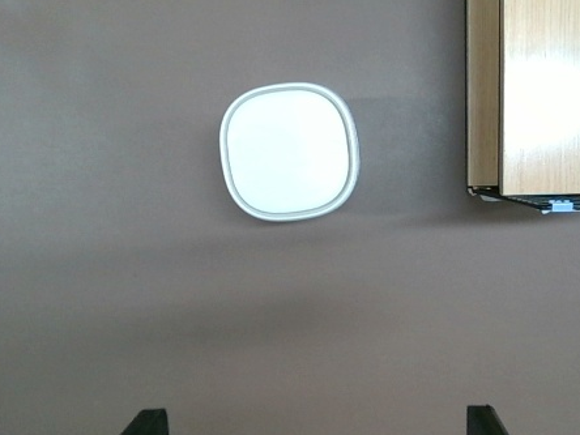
[INFO] delta to the trash can (gripper frame): 5.3 cm to the left, 8.3 cm up, 34.1 cm forward
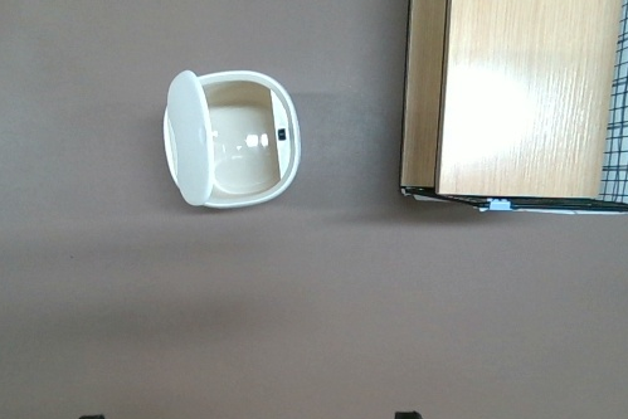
[INFO] delta to the wooden box at pixel (521, 64) (gripper frame): 22.3 cm to the right, 17.8 cm up, 31.1 cm forward
